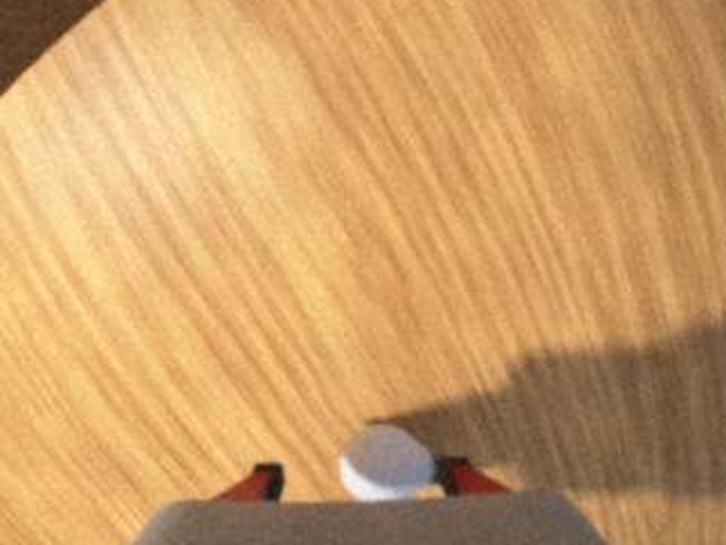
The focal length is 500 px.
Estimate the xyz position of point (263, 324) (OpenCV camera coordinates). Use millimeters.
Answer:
(-37, 19, 185)

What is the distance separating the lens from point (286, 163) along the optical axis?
0.168 m

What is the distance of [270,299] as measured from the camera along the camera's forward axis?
182mm

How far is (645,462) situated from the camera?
7.66 inches

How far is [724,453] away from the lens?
192mm

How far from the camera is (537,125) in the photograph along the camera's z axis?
0.159m

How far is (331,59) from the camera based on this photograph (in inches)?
6.18

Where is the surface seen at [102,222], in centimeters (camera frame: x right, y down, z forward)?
(-10.1, -2.1, 17.7)

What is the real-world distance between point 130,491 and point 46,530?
0.091 m

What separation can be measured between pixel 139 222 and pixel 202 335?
50 mm

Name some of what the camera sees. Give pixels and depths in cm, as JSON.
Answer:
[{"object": "bulb", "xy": [387, 464], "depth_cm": 16.8}]

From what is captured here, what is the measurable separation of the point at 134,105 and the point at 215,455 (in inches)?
5.89

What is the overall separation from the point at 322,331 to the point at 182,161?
0.081 m

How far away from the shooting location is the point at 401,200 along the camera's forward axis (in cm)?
16.9

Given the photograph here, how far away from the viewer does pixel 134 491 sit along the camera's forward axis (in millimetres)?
217
